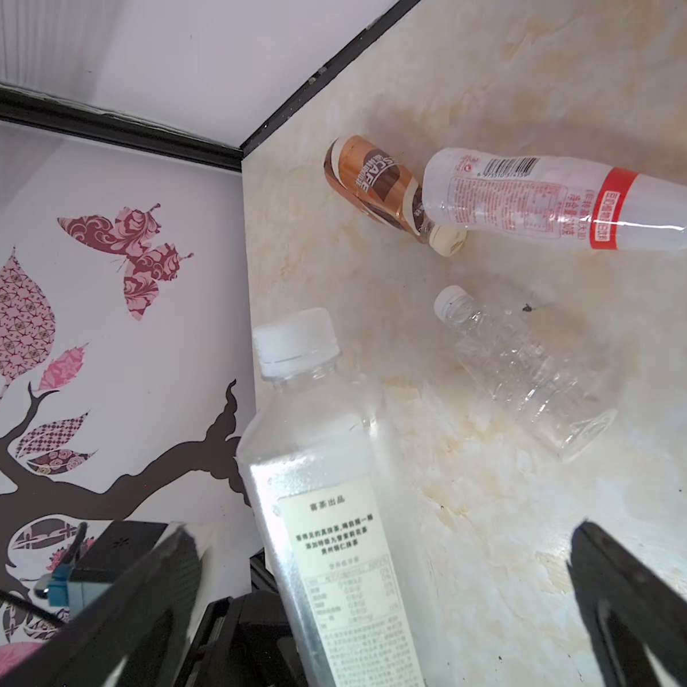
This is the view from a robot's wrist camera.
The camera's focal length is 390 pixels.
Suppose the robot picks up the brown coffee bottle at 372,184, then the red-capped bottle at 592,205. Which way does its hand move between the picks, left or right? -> right
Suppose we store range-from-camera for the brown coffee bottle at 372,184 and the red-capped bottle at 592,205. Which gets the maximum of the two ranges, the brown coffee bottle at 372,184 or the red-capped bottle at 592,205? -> the brown coffee bottle
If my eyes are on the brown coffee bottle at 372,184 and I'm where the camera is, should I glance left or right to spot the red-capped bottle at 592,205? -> right
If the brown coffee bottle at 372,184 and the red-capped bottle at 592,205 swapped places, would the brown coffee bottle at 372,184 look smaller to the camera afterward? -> no
